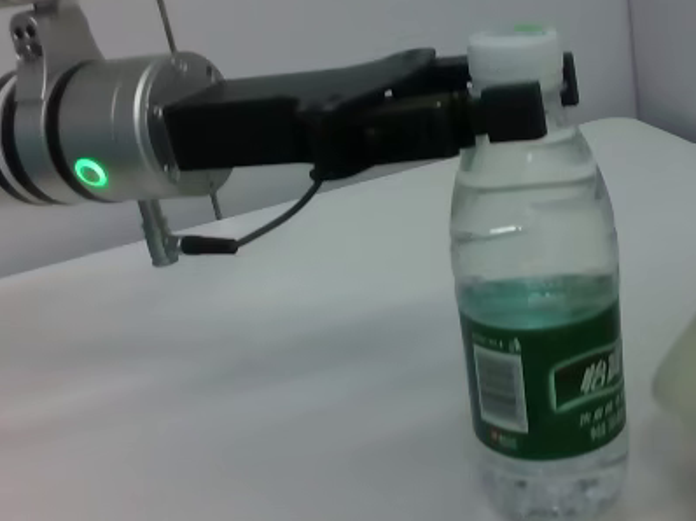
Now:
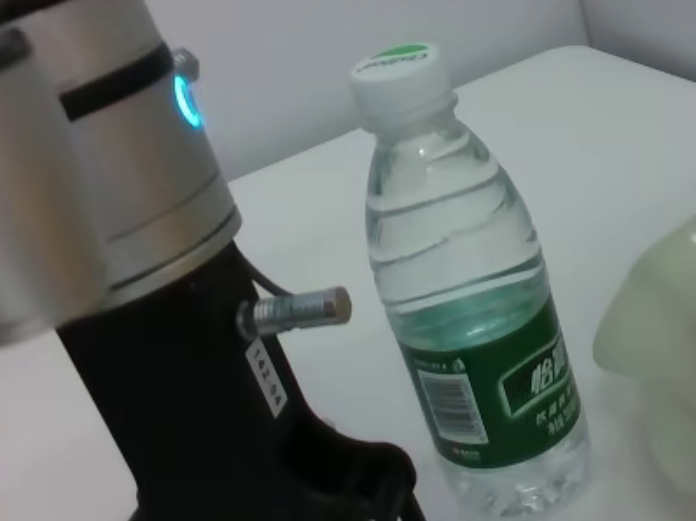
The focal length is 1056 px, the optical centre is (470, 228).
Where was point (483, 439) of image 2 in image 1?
[523, 428]
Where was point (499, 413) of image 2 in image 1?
[544, 404]
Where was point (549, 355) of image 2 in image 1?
[605, 358]
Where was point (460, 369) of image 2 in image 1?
[516, 350]
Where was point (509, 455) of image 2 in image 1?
[546, 450]
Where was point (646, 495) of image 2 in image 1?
[681, 516]
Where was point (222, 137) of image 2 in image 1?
hidden
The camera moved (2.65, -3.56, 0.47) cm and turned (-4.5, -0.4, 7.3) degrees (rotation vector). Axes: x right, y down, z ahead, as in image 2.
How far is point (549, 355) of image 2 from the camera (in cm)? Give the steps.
In image 1: (605, 358)
Lens distortion: small
With the camera's turn undone = (605, 358) rotated by (4.5, 0.4, -7.3) degrees = (622, 256)
Shift in y = 256 - 355 = -99 px
Pixels from centre = 256 - 228 = 28 px
Depth = (focal length * move down - pixels from centre * move ahead) / shift = (1056 * (-3.56) - 28 * 0.47) / (-99) = (-3759.36 - 13.16) / (-99) = -3772.52 / (-99) = 38.1 cm
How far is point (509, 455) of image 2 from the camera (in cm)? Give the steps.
In image 1: (546, 450)
Lens distortion: small
With the camera's turn undone = (546, 450) rotated by (4.5, 0.4, -7.3) degrees = (574, 353)
Shift in y = 353 - 455 = -102 px
Pixels from centre = 353 - 228 = 125 px
Depth = (focal length * move down - pixels from centre * move ahead) / shift = (1056 * (-3.56) - 125 * 0.47) / (-102) = (-3759.36 - 58.75) / (-102) = -3818.11 / (-102) = 37.4 cm
